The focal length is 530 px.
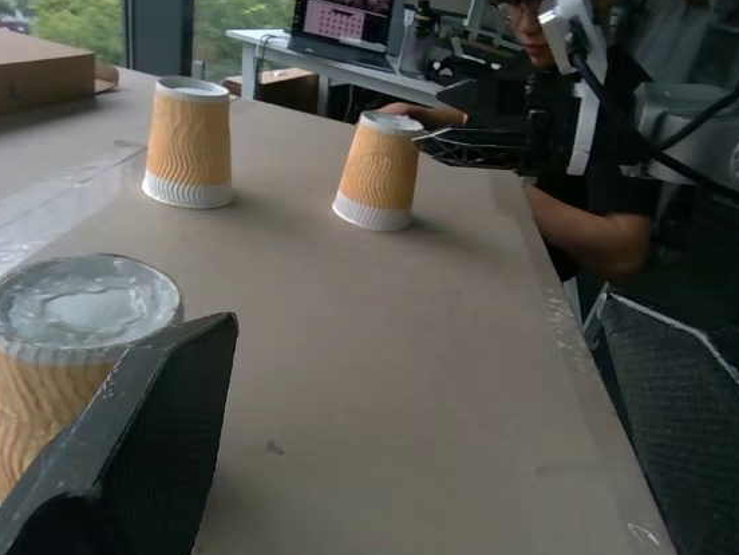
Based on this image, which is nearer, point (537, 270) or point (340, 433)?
point (340, 433)

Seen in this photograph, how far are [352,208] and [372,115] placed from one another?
7.3 cm

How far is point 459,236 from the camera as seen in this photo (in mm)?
461

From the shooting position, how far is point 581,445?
26.0 cm

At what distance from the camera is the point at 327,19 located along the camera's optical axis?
1.15 m

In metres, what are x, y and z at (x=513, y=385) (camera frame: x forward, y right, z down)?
(0.291, 0.080, 0.060)

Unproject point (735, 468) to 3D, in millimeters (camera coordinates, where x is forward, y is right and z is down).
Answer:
(62, 44, 23)

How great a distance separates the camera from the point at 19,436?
0.469ft

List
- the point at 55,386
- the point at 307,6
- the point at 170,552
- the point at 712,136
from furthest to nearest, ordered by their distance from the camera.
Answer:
the point at 307,6, the point at 712,136, the point at 55,386, the point at 170,552

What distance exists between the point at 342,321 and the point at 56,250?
17.1cm

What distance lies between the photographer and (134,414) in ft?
0.20

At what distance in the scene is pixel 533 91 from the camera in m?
0.34

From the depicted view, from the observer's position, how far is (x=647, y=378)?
81 mm

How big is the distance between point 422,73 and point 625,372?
1305mm

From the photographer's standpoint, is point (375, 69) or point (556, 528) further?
point (375, 69)

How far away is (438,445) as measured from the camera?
0.783 feet

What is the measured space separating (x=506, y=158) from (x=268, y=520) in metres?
0.27
